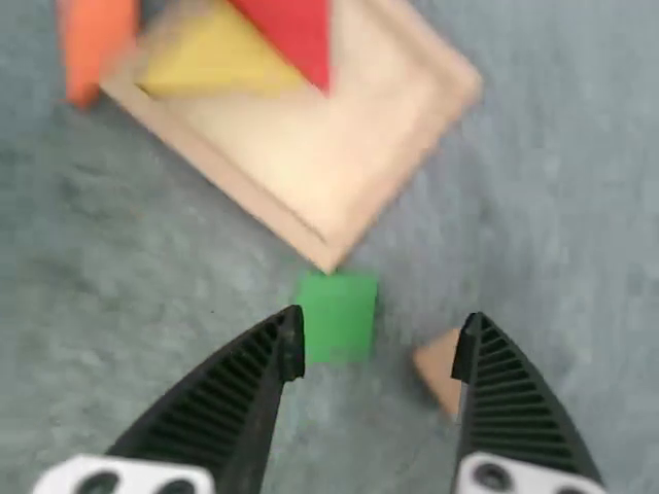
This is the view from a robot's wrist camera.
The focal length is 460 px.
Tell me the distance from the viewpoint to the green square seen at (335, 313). 20.0 cm
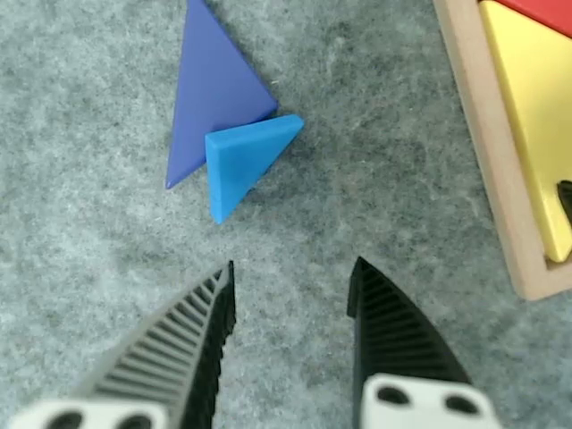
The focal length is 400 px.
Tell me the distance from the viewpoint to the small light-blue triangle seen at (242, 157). 13.6 cm
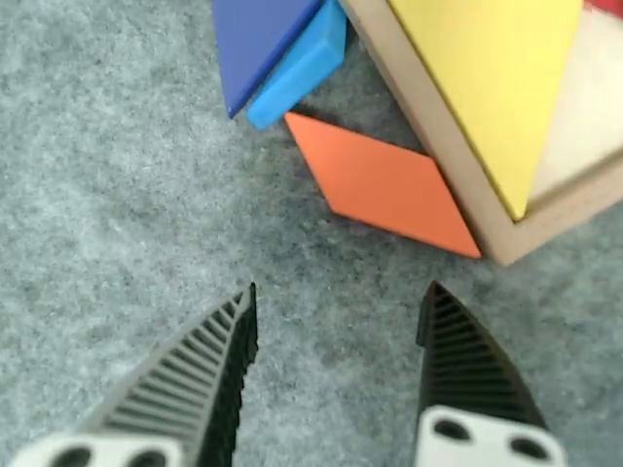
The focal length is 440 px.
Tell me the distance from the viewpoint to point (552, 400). 15.0 cm
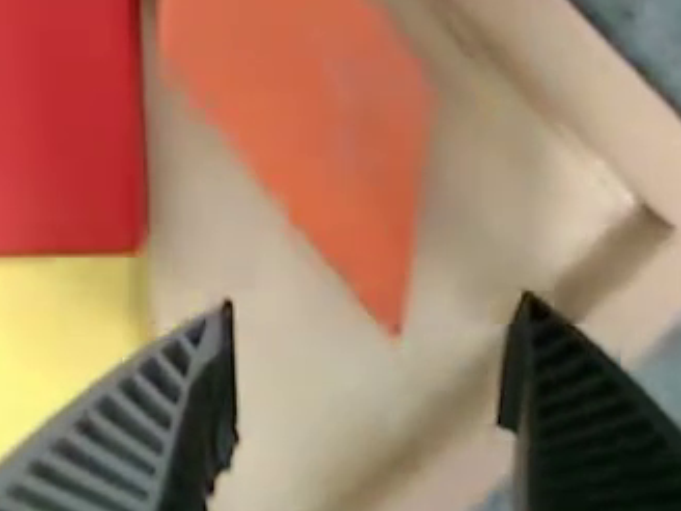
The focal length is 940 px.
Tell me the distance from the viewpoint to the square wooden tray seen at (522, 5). 11.4 cm
